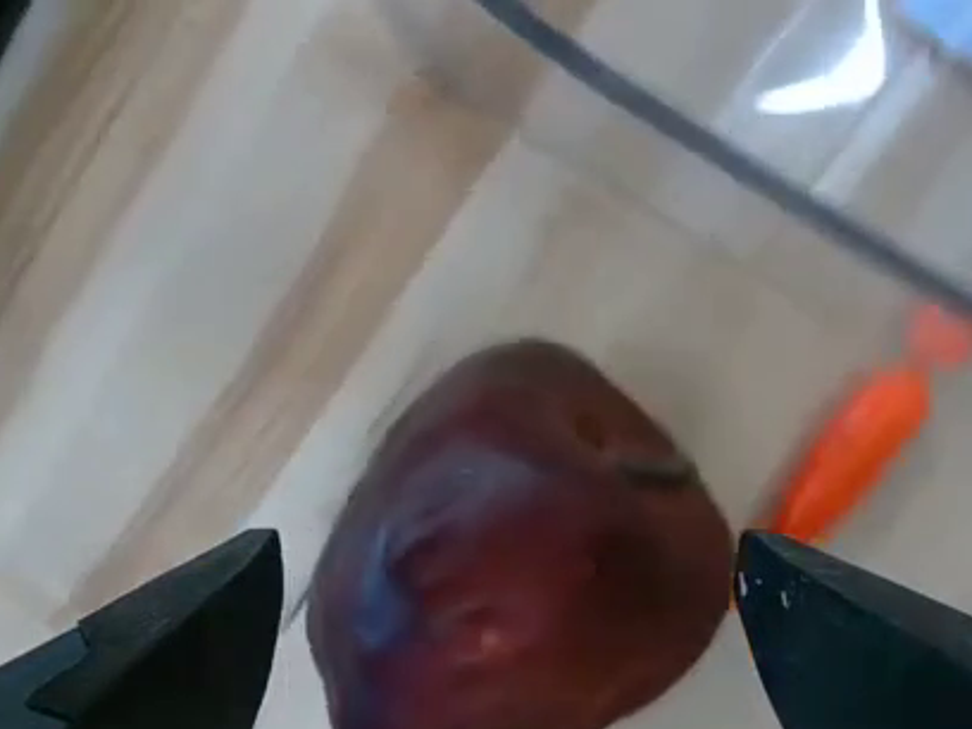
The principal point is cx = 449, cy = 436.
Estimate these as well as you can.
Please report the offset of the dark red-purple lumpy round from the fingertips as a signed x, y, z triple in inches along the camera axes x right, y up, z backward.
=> (-0.1, 0.1, 0.2)
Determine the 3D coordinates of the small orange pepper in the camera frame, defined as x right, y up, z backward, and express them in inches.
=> (3.2, -0.1, -6.0)
